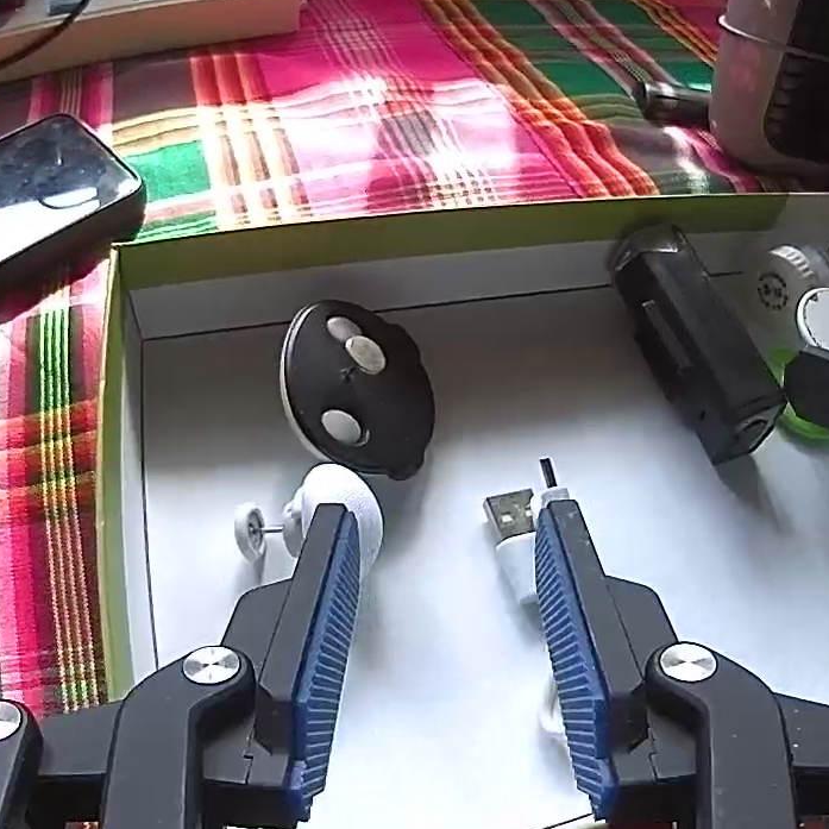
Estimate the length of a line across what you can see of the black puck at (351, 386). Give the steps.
Actual size ≈ 3.9 cm
Endpoints: (279, 362), (435, 414)
Size in pixels = √((435 - 279)² + (414 - 362)²) = 164 px
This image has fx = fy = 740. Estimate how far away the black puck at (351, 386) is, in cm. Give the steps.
Depth = focal length × actual size / size in pixels = 740 × 3.9 / 164 = 17.6 cm
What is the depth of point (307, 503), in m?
0.14
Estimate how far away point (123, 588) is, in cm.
12.2
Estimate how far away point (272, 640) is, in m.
0.08
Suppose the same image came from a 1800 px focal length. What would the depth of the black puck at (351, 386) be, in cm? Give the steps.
Depth = focal length × actual size / size in pixels = 1800 × 3.9 / 164 = 42.8 cm
